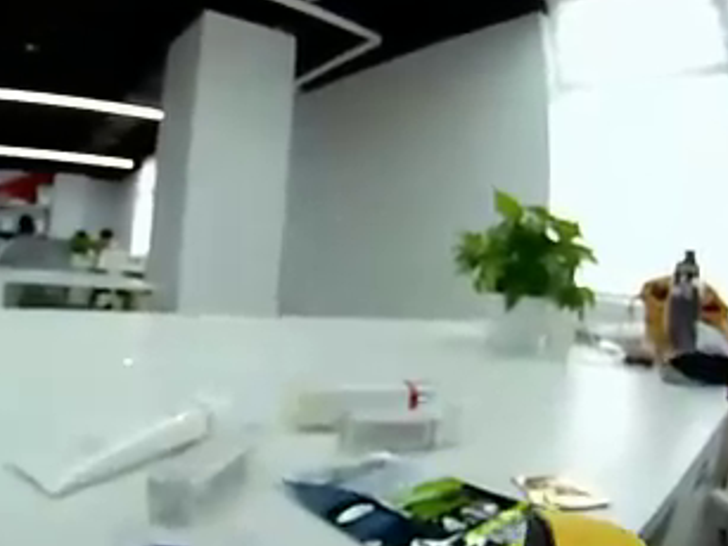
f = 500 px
When you look at this photo, can you tell me which of the two, the white tube at (x=122, y=452) or the small box at (x=186, y=480), is positioned farther away from the camera that took it?

white tube

Which of the gold sachet at (x=553, y=494) and the red cap at (x=413, y=395) is at the front, depth-wise?

gold sachet

depth from camera for the potted plant at (x=529, y=257)
Answer in inches. Leave out the unit.

45.0

Is the dark green packet at (x=423, y=521) further back in the scene than the spot at (x=17, y=354)? True or false?

False.

Give me the depth of the spot at (x=240, y=58). Answer in inches. Leave out the unit.

120.7

